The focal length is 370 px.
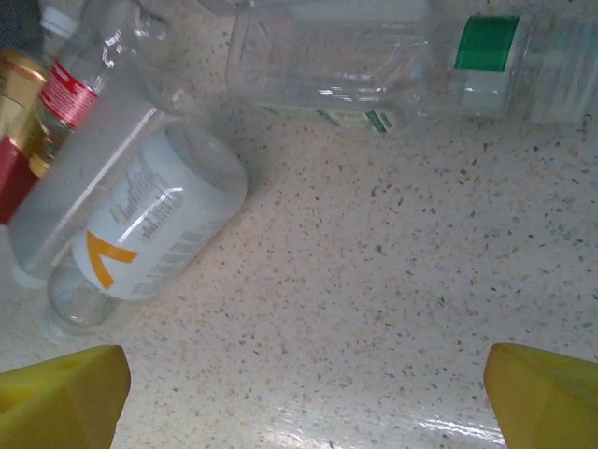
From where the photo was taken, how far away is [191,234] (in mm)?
208

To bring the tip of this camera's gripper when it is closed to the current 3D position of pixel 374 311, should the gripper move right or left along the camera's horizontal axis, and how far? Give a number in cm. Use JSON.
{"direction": "right", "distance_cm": 4.0}

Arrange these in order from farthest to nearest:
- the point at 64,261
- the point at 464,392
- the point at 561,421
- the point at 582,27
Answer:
the point at 64,261, the point at 464,392, the point at 582,27, the point at 561,421

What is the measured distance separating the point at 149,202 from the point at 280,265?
0.086m

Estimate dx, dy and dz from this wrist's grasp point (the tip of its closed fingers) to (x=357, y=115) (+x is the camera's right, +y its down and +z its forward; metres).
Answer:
(0.025, -0.088, 0.079)

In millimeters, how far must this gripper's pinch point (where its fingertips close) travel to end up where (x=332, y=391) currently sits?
133

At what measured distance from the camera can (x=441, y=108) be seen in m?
0.156

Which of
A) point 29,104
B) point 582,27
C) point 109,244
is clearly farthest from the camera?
point 29,104

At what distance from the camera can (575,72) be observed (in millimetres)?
133

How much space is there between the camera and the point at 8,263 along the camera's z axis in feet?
1.241

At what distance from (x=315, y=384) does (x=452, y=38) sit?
0.623 ft

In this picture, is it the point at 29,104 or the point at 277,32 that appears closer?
the point at 277,32

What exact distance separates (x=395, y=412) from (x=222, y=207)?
0.145m

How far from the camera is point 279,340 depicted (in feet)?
0.748

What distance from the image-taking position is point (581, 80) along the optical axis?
5.30 inches

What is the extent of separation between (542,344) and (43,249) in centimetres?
31.2

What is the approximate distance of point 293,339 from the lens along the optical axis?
0.224 m

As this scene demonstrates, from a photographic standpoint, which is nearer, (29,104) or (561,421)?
(561,421)

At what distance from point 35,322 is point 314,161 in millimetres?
319

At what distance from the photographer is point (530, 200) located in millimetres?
172

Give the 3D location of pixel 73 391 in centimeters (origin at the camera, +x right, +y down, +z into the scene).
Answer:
(-4.6, 3.3, 7.3)

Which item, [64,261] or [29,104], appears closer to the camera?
[64,261]

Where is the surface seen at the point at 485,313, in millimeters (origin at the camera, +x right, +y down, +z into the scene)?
(90, 42, 178)

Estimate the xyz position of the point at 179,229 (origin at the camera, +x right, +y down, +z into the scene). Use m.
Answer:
(-0.067, 0.001, 0.203)

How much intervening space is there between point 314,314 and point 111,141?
0.167 metres

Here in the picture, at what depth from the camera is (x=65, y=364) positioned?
79mm

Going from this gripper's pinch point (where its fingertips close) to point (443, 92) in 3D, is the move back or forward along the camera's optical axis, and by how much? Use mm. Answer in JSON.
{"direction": "forward", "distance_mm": 57}
